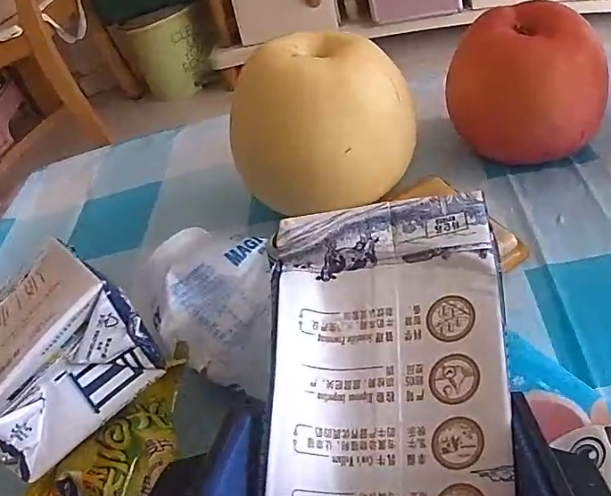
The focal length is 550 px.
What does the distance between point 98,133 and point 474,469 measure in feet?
4.29

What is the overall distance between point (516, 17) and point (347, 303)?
0.525ft

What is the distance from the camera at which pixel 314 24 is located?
123.0cm

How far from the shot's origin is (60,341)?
0.13 metres

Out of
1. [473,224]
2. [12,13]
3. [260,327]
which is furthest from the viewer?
[12,13]

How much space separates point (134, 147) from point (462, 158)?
207 millimetres

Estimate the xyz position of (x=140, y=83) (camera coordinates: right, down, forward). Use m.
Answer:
(-0.492, -0.480, 1.509)

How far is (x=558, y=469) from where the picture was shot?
0.08m

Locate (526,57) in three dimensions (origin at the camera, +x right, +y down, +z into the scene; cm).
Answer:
(8.6, -7.7, 19.6)

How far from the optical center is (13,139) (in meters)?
1.54

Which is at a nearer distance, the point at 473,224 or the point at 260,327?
the point at 473,224

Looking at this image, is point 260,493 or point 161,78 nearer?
point 260,493

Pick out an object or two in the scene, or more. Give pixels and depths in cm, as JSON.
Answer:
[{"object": "crushed carton", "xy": [58, 358], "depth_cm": 13.1}, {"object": "red apple", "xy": [526, 86], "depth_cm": 19.8}, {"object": "white plastic wrapper", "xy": [210, 304], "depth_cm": 19.1}, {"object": "flattened silver milk carton", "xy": [388, 474], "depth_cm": 10.0}, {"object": "green-yellow wrapper", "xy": [103, 465], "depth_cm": 13.3}]

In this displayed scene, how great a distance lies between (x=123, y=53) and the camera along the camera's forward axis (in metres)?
1.42

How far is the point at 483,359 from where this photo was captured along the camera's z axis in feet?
0.35

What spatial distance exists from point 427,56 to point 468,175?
1101 mm

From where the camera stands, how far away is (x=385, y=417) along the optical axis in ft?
0.35

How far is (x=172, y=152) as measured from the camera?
0.32m
